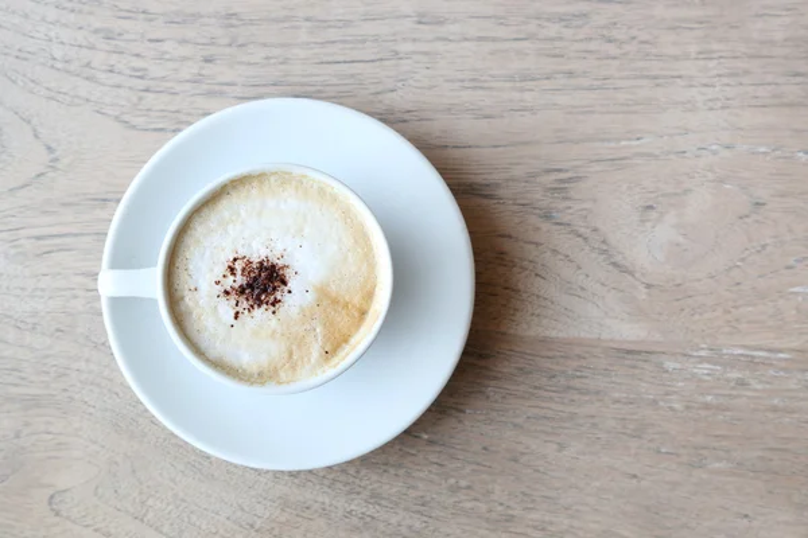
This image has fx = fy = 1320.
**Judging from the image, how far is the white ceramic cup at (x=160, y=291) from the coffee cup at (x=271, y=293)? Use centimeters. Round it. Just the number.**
4

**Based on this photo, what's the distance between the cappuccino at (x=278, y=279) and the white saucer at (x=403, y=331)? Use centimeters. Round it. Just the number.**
6

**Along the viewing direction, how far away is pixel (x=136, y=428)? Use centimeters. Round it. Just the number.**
58

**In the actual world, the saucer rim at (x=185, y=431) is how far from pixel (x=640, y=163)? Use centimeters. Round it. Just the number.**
23

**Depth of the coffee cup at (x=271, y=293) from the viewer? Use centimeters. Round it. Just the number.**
52

